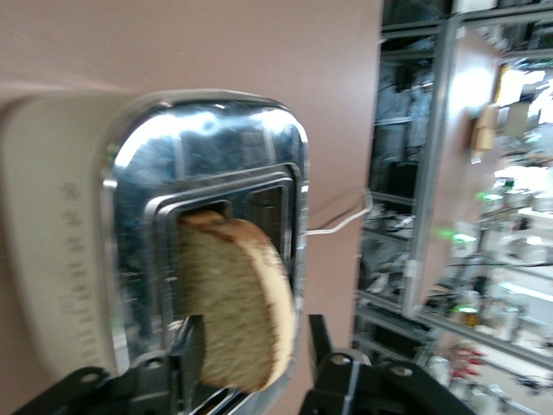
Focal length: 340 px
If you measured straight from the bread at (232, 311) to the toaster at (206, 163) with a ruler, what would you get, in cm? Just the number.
7.7
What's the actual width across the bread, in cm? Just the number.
6.0
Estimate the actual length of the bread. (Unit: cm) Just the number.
10.1
